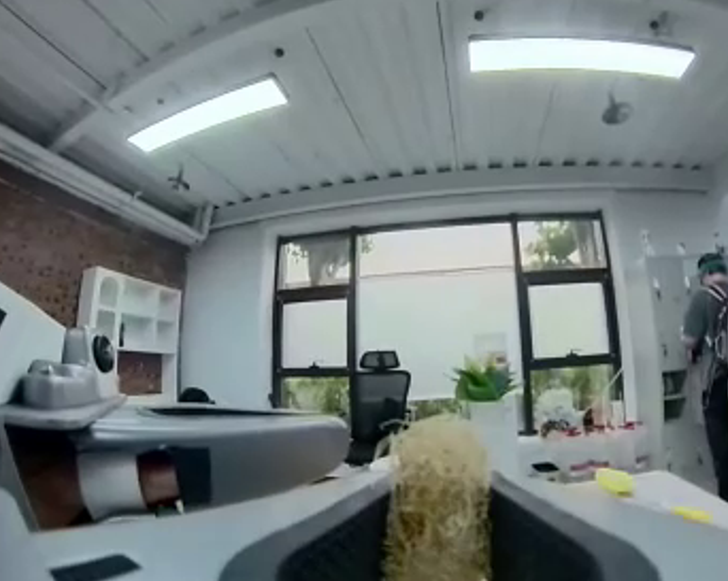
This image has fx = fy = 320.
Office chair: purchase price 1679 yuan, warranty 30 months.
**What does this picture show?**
A wide-angle view of a bright room with a tan, fibrous object held up close, a big window behind it and a person standing off to the right.

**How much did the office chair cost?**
1679 yuan

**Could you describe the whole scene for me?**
This is a bright workspace with a white ceiling, two long lights and a large dark-framed window. A shaggy tan object is in the foreground between dark grey gripper parts, with a black office chair and a green plant beyond it. A brick wall with a white shelf is on the left, and a person wearing a backpack stands on the right.

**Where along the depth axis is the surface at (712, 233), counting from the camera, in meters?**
The camera is 2.02 m from the surface at (712, 233).

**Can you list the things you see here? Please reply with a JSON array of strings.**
["ceiling lights", "window", "office chair", "green plant", "white wall shelf", "brick wall", "person with a backpack", "yellow objects", "tan fibrous object", "grey and white equipment"]

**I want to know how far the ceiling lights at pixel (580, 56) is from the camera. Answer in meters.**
Looks like 1.16 m.

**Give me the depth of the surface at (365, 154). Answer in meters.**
It's about 2.83 m away.

